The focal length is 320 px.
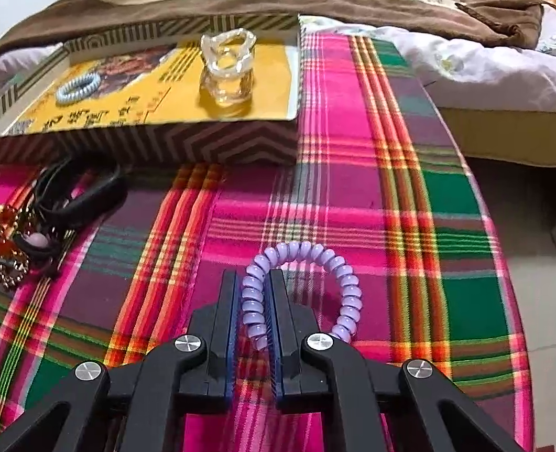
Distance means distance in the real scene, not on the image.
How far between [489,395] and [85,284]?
20.9cm

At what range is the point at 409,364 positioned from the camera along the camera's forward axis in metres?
0.072

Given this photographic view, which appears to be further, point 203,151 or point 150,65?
point 150,65

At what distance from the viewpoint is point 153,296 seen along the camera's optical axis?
0.146m

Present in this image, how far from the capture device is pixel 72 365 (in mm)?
120

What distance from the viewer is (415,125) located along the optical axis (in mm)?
231

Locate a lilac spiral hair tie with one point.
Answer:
[325,261]

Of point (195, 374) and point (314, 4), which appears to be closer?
point (195, 374)

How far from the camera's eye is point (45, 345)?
124mm

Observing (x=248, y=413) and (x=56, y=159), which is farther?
(x=56, y=159)

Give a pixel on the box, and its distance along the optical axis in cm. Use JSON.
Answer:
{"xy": [157, 109], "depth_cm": 24.3}

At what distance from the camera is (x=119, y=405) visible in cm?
6.4

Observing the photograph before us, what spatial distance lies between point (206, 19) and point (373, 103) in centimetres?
22.8

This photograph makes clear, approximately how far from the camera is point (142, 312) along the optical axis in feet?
0.462

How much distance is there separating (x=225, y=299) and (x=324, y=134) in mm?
157

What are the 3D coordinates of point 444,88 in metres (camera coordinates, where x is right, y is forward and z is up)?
(0.317, 0.505, 0.246)

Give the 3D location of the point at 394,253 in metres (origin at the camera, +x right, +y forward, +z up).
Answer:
(0.061, 0.161, -0.015)

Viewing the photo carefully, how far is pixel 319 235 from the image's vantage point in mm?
169

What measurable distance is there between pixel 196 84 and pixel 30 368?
261 mm
